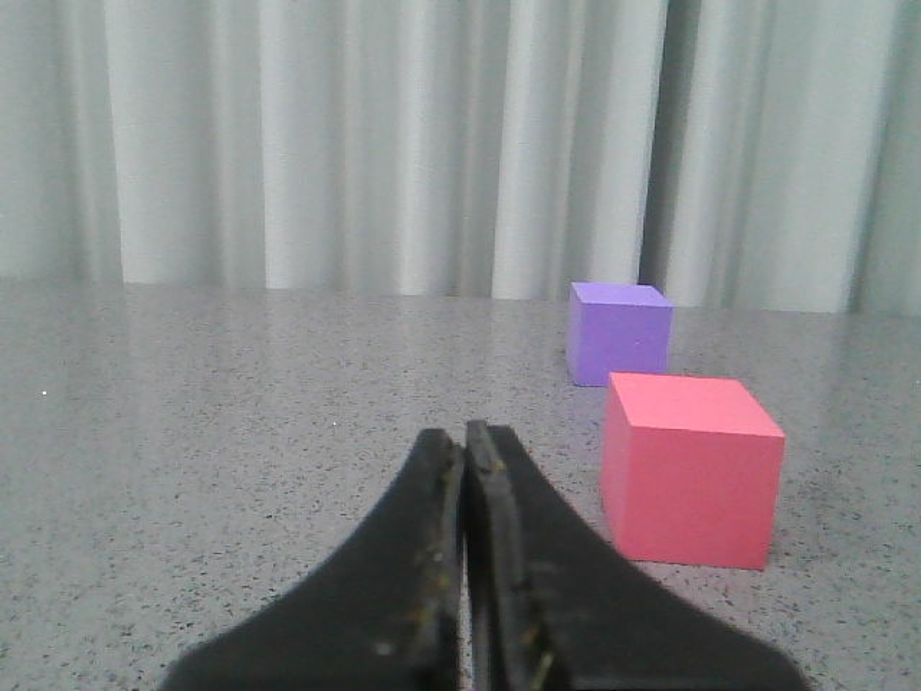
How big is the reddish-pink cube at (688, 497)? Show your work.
Actual size ≈ 8.2 cm
Endpoints: (683, 563), (699, 378)
Apparent size = √((699 − 683)² + (563 − 378)²) = 186 px
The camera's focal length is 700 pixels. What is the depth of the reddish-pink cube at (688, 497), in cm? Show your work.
Distance = focal length × actual size ÷ apparent size = 700 × 8.2 ÷ 186 = 30.9 cm
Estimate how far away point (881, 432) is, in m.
0.432
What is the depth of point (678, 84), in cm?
68.5
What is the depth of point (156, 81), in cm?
68.6
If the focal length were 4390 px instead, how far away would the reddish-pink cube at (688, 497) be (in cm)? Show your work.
Distance = focal length × actual size ÷ apparent size = 4390 × 8.2 ÷ 186 = 193.5 cm
